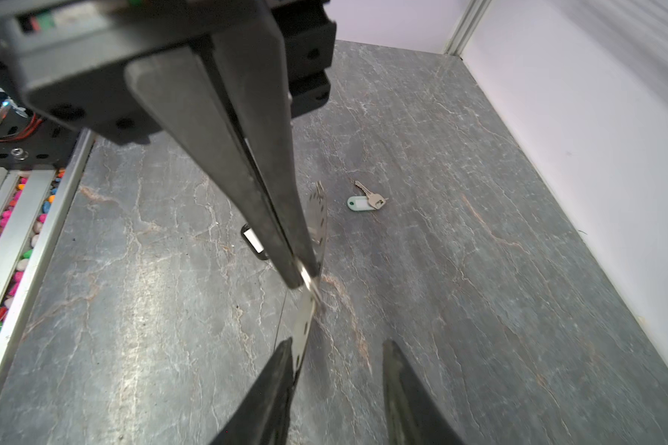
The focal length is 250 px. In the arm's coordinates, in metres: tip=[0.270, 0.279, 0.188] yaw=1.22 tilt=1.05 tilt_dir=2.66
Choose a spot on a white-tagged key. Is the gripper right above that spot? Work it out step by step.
White-tagged key: at (376, 200)
Spot straight below the gripper: (293, 372)
Gap right in the image ≈ 0.101 m
Gap up in the image ≈ 0.197 m
Image right, in the arm's axes = (cos(yaw), sin(yaw)) = (cos(1.22), sin(1.22)) = (0.344, 0.939)
Image up, in the arm's axes = (-sin(yaw), cos(yaw)) = (-0.939, 0.344)
Move = gap right × image right + gap up × image up = 0.101 × (0.344, 0.939) + 0.197 × (-0.939, 0.344) = (-0.150, 0.163) m
Target = tip + move = (0.270, 0.279) + (-0.150, 0.163) = (0.120, 0.442) m
Distance to move = √((-0.150)² + 0.163²) = 0.222 m
Lined up (within 0.02 m)? 0.222 ≥ 0.02, so no
